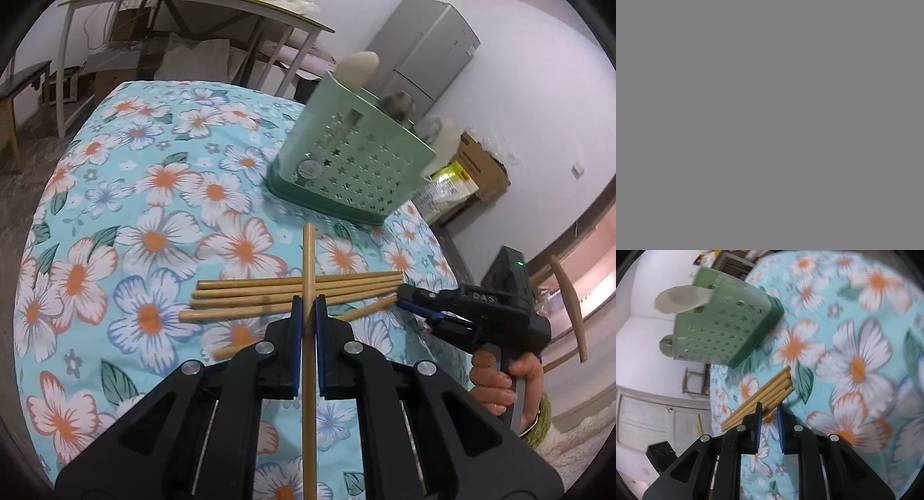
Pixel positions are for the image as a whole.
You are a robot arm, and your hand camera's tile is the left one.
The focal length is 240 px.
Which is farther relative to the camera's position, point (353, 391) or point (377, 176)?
point (377, 176)

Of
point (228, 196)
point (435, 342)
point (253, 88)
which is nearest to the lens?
point (228, 196)

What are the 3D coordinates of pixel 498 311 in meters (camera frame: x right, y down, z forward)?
(0.176, 0.062, 0.162)

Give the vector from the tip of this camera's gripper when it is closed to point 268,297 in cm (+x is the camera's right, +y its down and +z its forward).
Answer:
(-3.1, 0.7, 5.1)

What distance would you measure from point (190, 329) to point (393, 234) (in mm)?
303

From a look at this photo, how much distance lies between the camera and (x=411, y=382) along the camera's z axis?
0.066m

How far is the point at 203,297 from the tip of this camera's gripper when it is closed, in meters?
0.080

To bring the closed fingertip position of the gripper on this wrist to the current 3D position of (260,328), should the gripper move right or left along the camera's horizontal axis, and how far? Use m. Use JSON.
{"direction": "left", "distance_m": 0.036}

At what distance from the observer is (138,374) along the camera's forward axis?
0.336ft

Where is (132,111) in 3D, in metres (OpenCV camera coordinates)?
(-0.250, -0.190, 0.225)

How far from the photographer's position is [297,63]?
0.777 m

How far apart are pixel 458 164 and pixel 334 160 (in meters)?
1.649

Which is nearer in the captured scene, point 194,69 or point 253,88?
point 194,69

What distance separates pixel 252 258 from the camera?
0.643 feet

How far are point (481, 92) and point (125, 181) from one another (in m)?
2.509

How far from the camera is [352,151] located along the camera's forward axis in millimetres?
221

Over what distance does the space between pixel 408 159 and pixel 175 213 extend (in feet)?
0.770

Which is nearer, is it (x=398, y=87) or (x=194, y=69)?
(x=194, y=69)

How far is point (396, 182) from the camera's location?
0.867 feet

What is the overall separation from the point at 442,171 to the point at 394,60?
105.4cm

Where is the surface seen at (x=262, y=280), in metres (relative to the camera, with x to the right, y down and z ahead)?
(-0.037, 0.029, 0.186)

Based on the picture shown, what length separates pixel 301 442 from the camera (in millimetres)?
125

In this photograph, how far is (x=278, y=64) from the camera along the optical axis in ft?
4.594

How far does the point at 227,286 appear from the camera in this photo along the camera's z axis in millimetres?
169

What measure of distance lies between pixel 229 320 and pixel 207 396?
0.327ft

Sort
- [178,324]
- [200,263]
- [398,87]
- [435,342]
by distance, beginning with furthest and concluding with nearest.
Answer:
[398,87] > [435,342] > [200,263] > [178,324]

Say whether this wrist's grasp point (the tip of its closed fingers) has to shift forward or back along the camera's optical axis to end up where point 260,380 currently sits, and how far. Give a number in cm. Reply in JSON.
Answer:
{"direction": "back", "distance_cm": 6.4}
